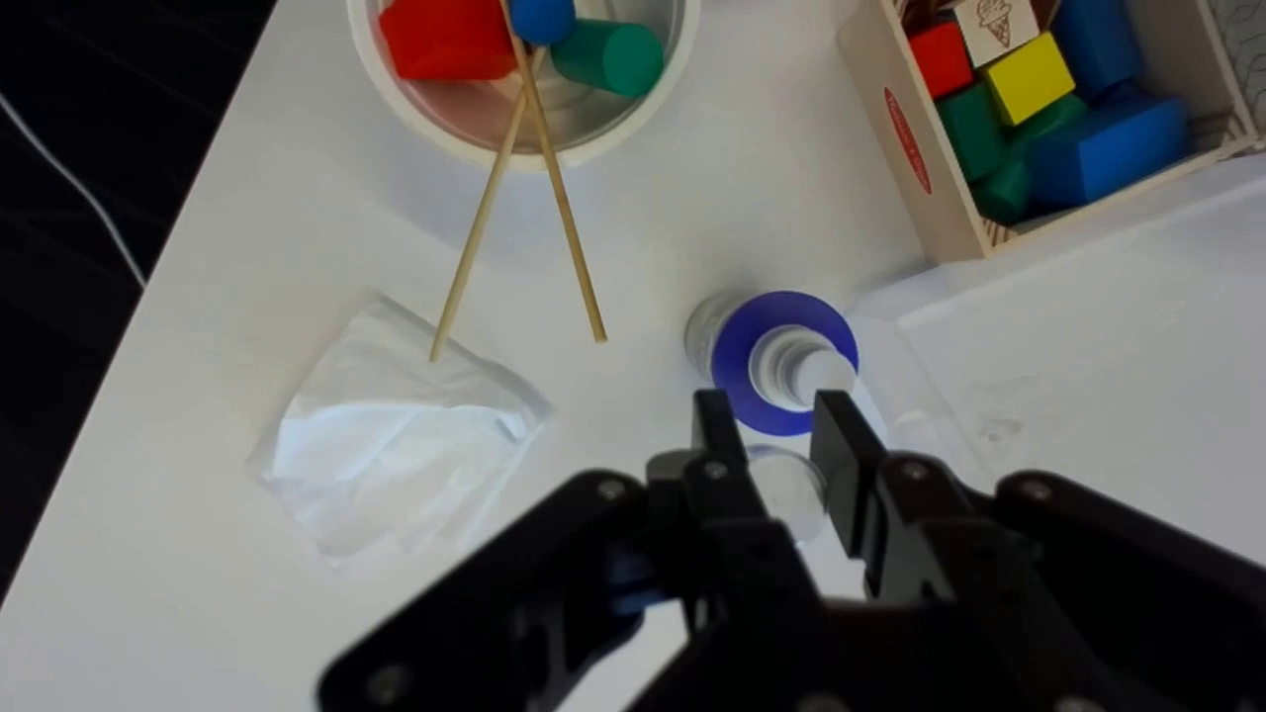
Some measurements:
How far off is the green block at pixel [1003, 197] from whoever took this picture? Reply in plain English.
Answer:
I'd estimate 35.8 centimeters.
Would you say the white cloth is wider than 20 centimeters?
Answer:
No.
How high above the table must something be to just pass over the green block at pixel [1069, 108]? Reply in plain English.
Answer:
Its top is 3.1 centimeters up.
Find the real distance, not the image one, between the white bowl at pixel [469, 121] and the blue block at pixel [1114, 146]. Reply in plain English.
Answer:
That's roughly 29.7 centimeters.
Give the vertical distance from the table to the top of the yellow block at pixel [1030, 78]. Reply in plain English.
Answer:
It reaches 4.5 centimeters.
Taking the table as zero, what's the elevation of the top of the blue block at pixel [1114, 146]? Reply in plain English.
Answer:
It reaches 5.6 centimeters.
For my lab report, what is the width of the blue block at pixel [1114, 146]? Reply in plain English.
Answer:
Best guess: 3.9 centimeters.
